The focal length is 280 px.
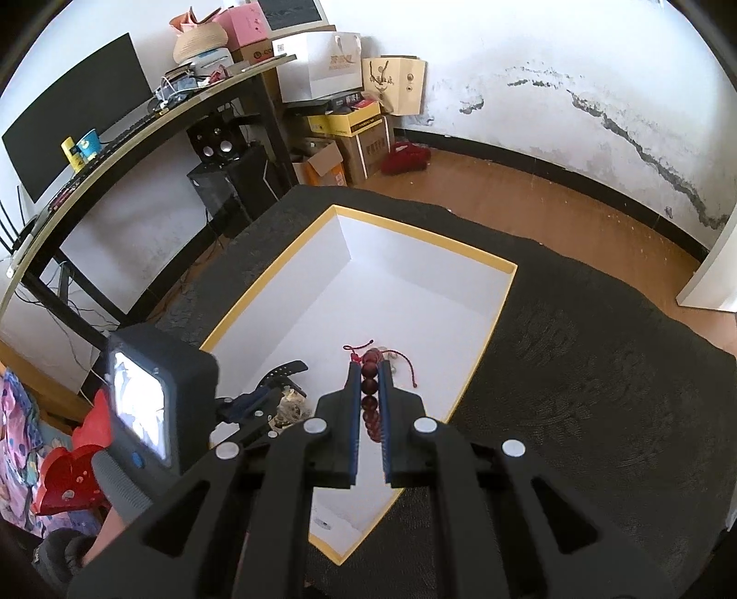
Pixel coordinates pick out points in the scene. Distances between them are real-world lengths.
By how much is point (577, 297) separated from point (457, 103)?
53.20 inches

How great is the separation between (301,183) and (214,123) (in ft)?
1.507

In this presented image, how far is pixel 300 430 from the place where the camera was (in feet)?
0.248

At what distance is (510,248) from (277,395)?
15.57 inches

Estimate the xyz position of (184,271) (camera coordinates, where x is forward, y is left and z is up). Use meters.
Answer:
(1.209, 0.951, 0.156)

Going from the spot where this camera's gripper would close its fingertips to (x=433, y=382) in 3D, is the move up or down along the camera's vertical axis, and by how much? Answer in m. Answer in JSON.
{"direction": "down", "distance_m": 0.056}

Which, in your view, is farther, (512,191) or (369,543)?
(512,191)

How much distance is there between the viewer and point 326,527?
0.753 feet

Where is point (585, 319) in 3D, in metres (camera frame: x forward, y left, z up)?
(0.316, -0.307, -0.025)

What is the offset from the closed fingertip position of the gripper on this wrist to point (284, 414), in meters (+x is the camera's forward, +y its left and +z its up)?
(0.158, 0.096, -0.089)

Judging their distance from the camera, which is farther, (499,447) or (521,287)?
(521,287)

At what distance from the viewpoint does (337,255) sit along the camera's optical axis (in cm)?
40.4

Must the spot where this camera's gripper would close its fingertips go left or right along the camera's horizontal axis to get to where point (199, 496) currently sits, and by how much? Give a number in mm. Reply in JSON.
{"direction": "left", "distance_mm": 45}

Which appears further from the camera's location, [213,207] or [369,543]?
[213,207]

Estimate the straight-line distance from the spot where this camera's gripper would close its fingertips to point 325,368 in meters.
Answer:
0.226

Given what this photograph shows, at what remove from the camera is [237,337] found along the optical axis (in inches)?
11.90

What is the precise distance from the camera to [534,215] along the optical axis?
107.3 cm

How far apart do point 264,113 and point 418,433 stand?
999 mm

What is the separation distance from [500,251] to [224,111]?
1040 millimetres

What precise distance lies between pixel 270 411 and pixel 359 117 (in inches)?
49.34

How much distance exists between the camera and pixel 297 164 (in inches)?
40.54

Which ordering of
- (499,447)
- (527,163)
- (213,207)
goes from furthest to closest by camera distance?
1. (527,163)
2. (213,207)
3. (499,447)

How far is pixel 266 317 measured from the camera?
333 mm

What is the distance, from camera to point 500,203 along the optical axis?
1.143 m

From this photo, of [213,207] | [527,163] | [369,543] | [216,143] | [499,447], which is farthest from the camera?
[527,163]

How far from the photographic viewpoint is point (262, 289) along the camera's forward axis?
0.310 meters

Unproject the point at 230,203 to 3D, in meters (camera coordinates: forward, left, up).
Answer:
(1.029, 0.588, 0.410)
